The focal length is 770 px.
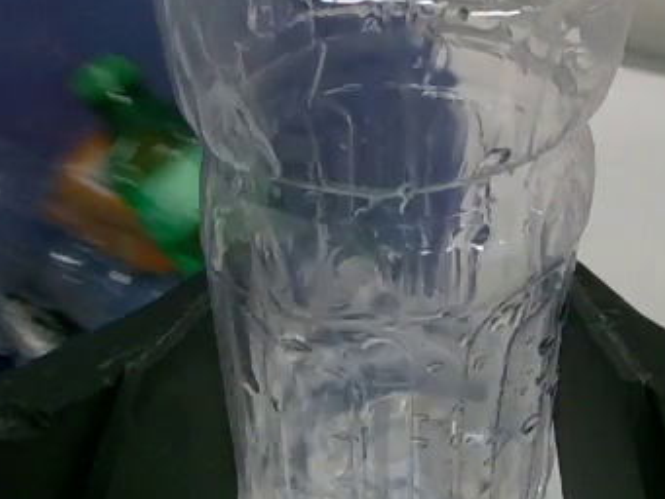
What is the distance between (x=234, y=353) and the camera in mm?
124

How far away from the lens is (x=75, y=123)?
42.3 centimetres

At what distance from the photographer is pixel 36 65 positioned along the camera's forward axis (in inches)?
15.02

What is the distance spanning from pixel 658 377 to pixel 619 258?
1.944 feet

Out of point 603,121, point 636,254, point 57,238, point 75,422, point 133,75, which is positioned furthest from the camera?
point 603,121

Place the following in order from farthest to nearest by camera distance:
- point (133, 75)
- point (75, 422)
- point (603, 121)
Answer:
point (603, 121), point (133, 75), point (75, 422)

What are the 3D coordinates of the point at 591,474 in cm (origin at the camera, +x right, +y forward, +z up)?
(3.5, 10.1, -3.0)

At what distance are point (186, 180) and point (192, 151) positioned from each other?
1.7 centimetres

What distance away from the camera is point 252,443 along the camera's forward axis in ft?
0.428

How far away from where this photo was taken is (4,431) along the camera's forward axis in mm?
67

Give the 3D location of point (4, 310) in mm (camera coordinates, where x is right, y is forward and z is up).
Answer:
(-172, 436, -31)

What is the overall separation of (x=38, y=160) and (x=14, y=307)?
79 mm

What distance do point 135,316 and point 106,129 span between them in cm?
32.6

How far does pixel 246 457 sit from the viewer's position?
0.132m

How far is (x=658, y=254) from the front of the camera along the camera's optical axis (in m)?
0.651

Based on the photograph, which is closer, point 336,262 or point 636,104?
point 336,262

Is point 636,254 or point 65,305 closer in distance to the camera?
point 65,305

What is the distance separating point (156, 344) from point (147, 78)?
1.094ft

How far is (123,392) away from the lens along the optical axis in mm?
87

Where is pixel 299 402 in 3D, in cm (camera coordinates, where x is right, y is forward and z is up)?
(-0.5, 12.4, -2.4)

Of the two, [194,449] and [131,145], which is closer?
[194,449]

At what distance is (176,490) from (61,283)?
1.189 ft

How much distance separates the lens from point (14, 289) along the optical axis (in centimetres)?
43.4
